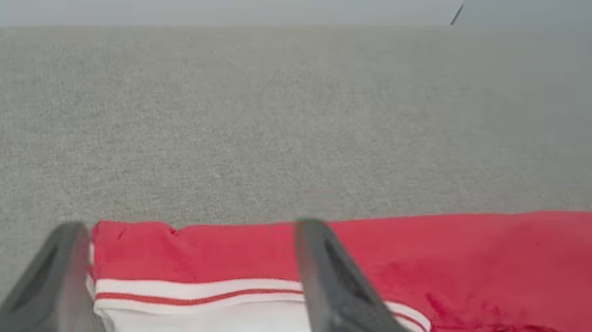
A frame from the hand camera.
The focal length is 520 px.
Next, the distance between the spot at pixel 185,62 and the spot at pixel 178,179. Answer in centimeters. 12.2 centimetres.
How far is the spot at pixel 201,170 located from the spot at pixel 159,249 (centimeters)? 6.5 centimetres.
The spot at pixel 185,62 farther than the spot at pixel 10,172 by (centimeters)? 11.2 centimetres.
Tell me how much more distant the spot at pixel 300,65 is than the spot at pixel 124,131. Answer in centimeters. 10.2 centimetres.
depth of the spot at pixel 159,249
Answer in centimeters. 27.2 centimetres.
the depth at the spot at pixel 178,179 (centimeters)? 31.1 centimetres.
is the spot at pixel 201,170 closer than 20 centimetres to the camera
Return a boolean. False
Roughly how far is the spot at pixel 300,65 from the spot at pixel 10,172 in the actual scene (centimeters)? 24.0 centimetres.
